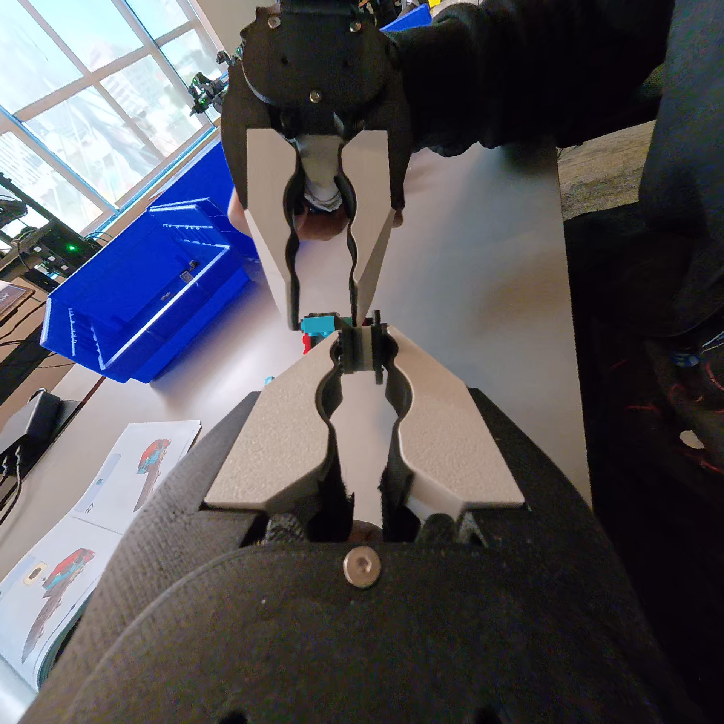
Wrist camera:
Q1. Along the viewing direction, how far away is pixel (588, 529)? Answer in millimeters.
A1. 59 mm

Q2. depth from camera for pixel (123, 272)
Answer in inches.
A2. 20.7 in

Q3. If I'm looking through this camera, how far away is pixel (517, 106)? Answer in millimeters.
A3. 243 mm

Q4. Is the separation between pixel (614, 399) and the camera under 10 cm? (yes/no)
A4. no

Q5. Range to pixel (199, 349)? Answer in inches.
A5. 14.6 in

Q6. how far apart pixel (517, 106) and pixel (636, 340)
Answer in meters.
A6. 0.203 m

